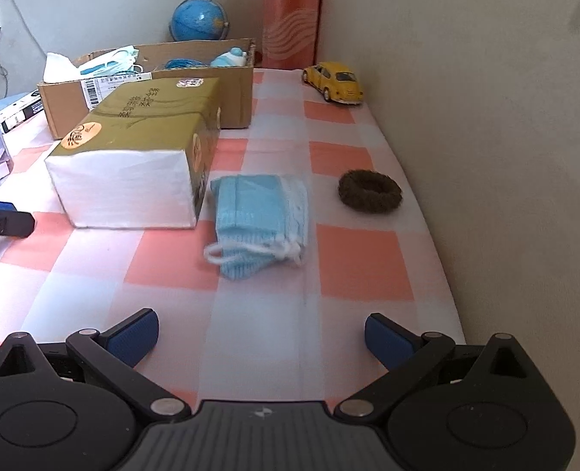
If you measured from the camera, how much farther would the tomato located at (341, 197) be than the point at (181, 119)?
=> Not in this picture
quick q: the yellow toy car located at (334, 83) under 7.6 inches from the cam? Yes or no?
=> No
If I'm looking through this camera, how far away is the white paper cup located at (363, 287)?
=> Not visible
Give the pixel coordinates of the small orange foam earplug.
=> No small orange foam earplug in view
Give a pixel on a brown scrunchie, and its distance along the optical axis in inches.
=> (370, 191), 9.1 inches
